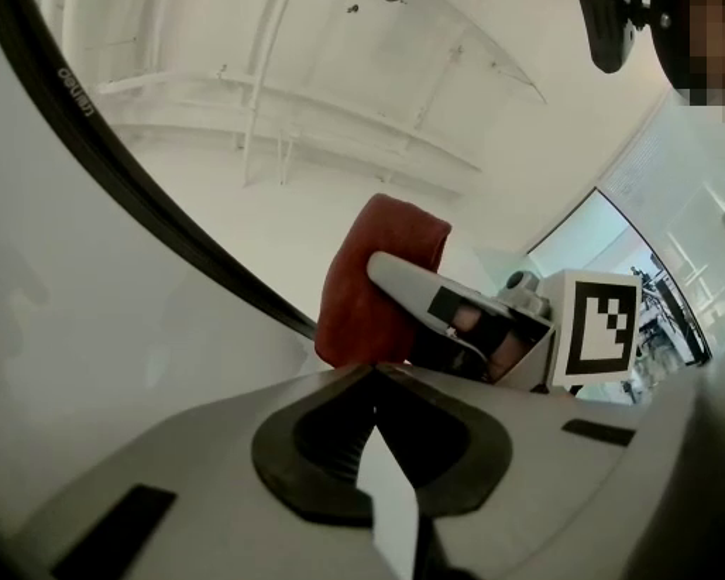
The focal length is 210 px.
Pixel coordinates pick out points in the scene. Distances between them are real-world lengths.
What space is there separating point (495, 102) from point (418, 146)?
3.259 ft

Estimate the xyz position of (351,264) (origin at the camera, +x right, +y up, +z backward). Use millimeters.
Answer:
(-9, 20, -170)

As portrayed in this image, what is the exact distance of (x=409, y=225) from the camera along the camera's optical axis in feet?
0.508

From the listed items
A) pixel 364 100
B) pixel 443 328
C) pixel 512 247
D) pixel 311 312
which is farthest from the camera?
pixel 512 247

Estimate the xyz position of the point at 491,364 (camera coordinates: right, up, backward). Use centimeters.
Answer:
(8.3, -5.1, -12.4)

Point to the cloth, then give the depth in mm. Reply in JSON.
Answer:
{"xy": [350, 305], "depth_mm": 170}

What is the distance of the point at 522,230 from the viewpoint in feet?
5.653

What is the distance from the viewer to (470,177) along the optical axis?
6.860ft

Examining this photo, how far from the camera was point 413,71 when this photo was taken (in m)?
1.176

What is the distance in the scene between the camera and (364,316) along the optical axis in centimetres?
16.9

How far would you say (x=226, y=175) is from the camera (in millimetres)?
1179

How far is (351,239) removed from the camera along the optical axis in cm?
17.1

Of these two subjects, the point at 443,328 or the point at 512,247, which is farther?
the point at 512,247

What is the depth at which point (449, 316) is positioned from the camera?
0.132 meters

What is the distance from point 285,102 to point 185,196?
1019mm

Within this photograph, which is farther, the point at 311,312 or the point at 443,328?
the point at 311,312

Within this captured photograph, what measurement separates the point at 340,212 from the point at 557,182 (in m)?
1.953

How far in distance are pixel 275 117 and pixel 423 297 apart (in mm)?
1849
